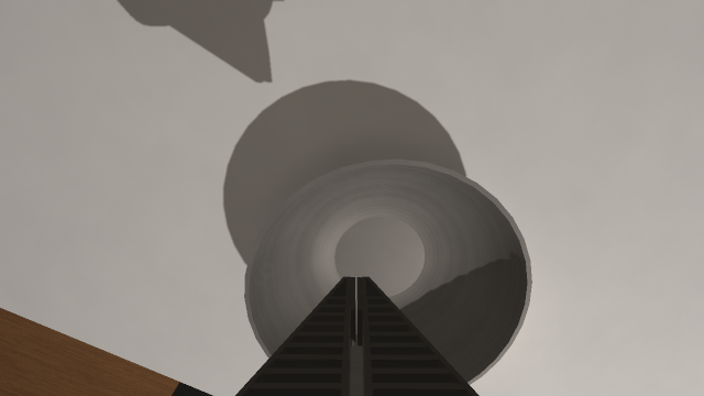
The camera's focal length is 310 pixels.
If I'm looking through this camera, how far away is the bowl located at [406, 250] in inches? Reply in plain English.
Answer:
Maybe 10.0 in.
The spot at pixel [532, 374] and the spot at pixel [91, 19]: which one is nearer to the camera? Reply in plain English.
Answer:
The spot at pixel [91, 19] is nearer the lens.
Estimate the distance from the camera to the spot at pixel [537, 312]. (in inches) Reply in plain English.
Answer:
I'd estimate 10.9 in.
Answer this for the image: the spot at pixel [64, 194] closer to the camera than the spot at pixel [227, 362]? True or false?
Answer:
True.
Estimate depth: the spot at pixel [355, 275]. (in inches) Reply in plain English.
Answer:
10.2 in from the camera.
